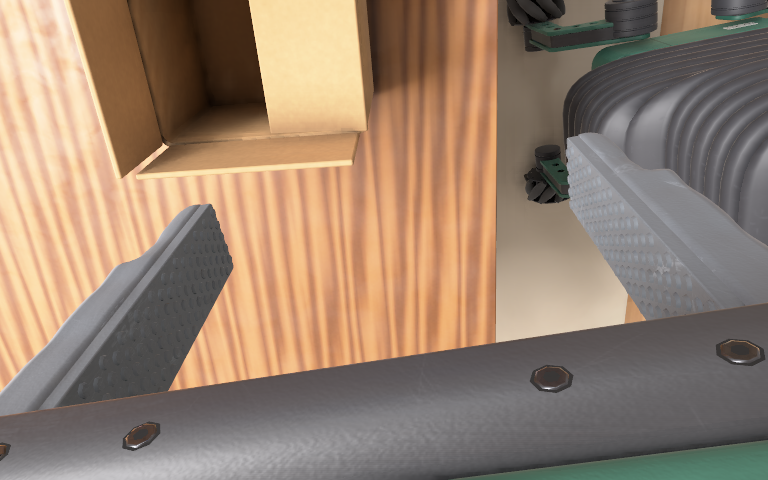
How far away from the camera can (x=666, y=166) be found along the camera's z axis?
81.1cm

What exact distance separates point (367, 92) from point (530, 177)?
958 millimetres

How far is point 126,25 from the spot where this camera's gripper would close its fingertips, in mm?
366

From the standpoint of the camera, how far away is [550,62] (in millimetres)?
1349

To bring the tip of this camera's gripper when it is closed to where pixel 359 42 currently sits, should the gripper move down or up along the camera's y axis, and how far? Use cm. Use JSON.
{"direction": "up", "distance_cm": 14.6}

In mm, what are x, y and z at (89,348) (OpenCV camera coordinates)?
(-59, 22, 118)

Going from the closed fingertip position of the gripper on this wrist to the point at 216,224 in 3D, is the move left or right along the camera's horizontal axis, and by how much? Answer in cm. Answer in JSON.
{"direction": "left", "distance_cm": 5.5}

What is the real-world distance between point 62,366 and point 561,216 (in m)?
1.503

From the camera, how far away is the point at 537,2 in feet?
3.964

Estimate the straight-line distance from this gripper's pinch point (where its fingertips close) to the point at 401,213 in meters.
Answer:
0.496

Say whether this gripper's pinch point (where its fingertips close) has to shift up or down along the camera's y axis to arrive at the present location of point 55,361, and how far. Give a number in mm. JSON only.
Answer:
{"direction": "down", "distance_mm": 35}

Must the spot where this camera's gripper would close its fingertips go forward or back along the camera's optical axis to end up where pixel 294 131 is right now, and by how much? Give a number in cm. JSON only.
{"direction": "forward", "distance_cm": 31.5}

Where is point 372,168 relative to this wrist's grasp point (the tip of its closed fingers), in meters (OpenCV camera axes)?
(-0.015, -0.070, 0.472)

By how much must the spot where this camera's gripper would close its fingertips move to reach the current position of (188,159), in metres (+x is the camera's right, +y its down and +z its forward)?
(-0.157, -0.053, 0.277)

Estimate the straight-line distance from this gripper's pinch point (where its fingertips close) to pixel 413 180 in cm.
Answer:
48.1

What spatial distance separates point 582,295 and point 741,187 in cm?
102.1

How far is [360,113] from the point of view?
48.7 centimetres

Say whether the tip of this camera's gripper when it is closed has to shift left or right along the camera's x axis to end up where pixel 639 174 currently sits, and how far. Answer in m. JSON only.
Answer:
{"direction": "right", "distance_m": 0.058}

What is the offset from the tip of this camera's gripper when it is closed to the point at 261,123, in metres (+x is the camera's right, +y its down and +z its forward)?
(-0.115, -0.096, 0.352)

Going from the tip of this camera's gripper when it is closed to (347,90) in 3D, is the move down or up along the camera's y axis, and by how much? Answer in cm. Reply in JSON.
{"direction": "up", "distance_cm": 11.2}
